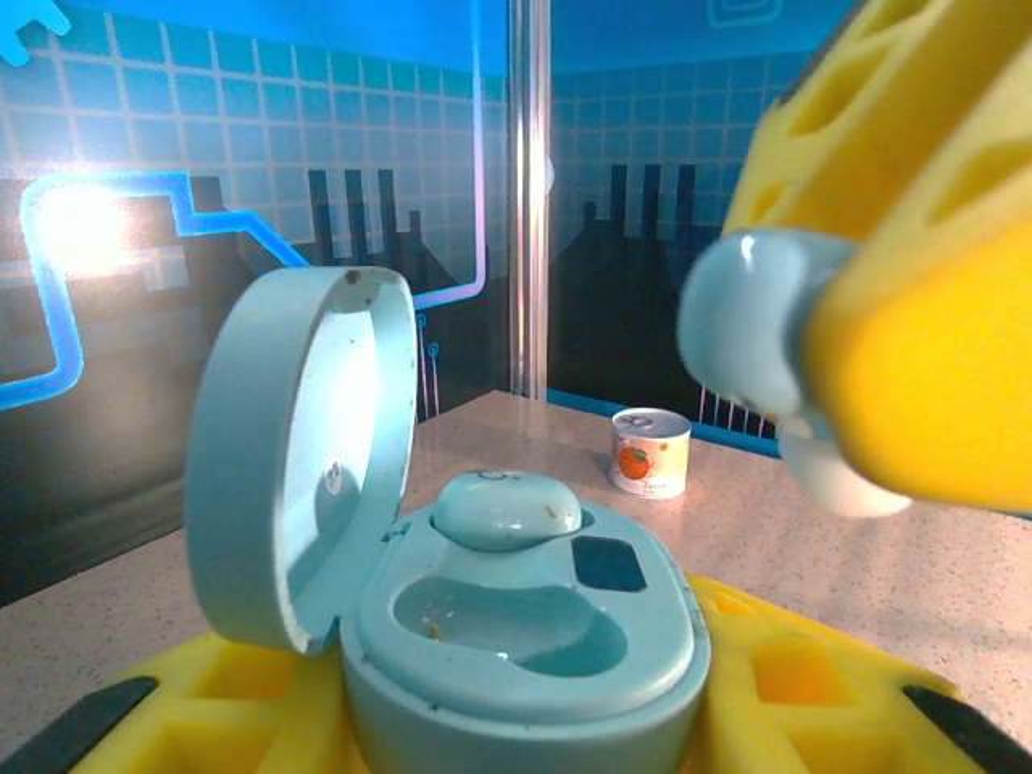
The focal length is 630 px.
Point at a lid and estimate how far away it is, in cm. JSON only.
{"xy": [324, 447], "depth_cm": 8.3}
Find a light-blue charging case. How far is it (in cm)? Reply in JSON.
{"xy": [521, 629], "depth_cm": 6.6}
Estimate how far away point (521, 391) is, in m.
0.90
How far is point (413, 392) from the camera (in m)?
0.10
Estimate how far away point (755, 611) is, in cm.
7.5
